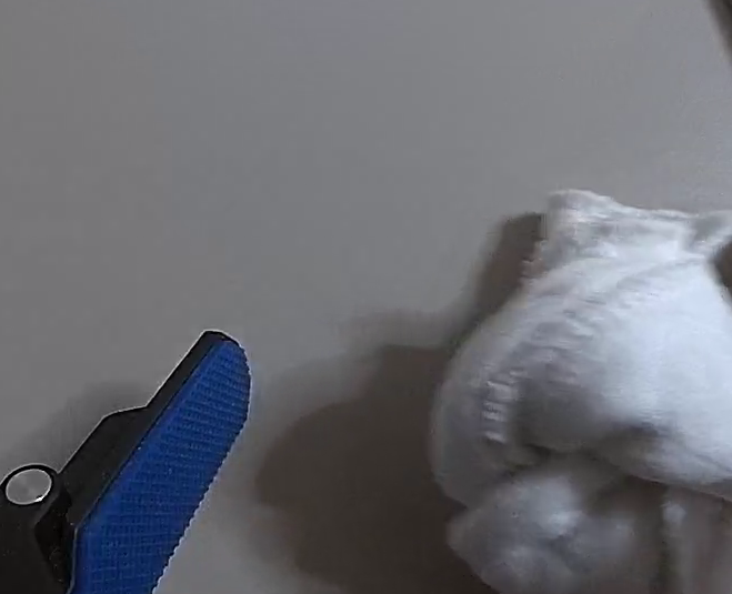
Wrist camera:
**What is the depth value of the point at (407, 530)? [cm]**
The point at (407, 530) sits about 14.2 centimeters away.

**Give a pixel on a crumpled white tissue wad, and its distance along the optical axis in cm. Write "unknown" for anything that's not in the picture.**
(618, 456), 9.5 centimeters

